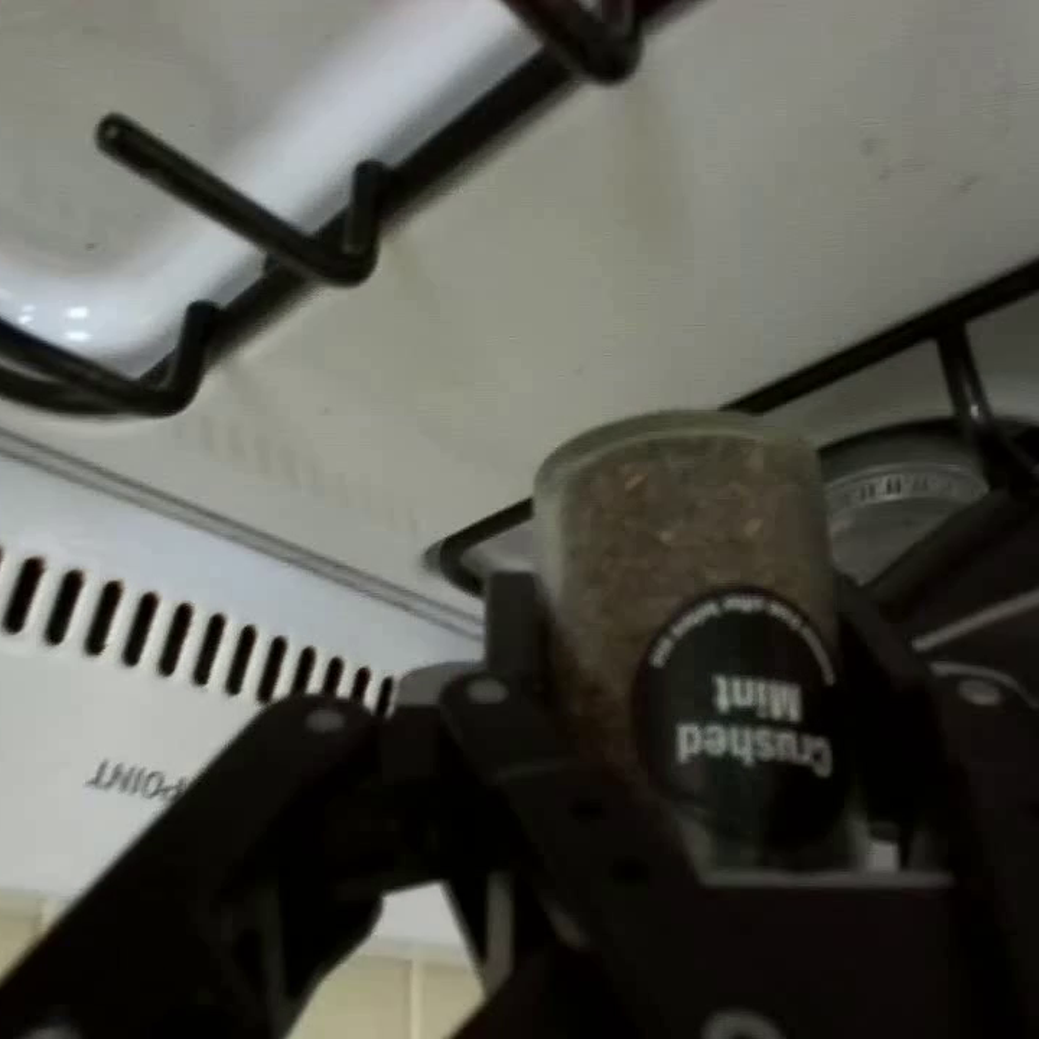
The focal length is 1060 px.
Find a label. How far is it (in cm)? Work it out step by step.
Pixel: (735, 702)
Opposite edges: (722, 591), (753, 842)
Size in the image = √((753 − 722)² + (842 − 591)²) = 253 px
True size ≈ 3.2 cm
Distance from the camera = focal length × true size / size in the image = 1060 × 3.2 / 253 = 13.4 cm
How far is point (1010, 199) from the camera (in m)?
0.196
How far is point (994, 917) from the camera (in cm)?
8.3
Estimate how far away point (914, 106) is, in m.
0.177
